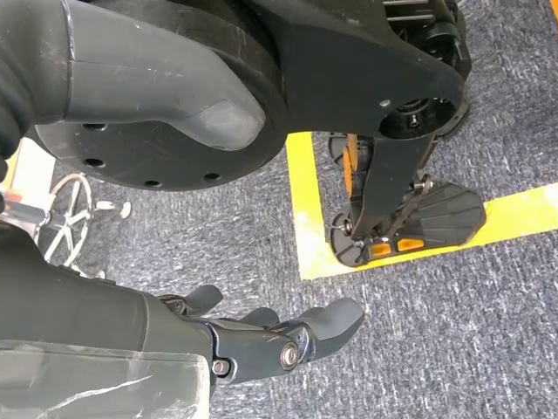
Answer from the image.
Operator: How far does the surface at 496,363 lie from the point of view of this shot?
Robot: Looks like 51.5 centimetres.
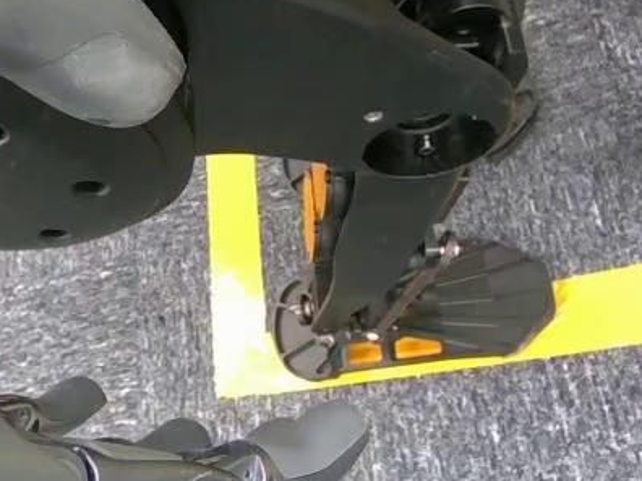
Operator: How far does the surface at 629,164 lie from the point of view of this shot?
Robot: Looks like 63.7 centimetres.
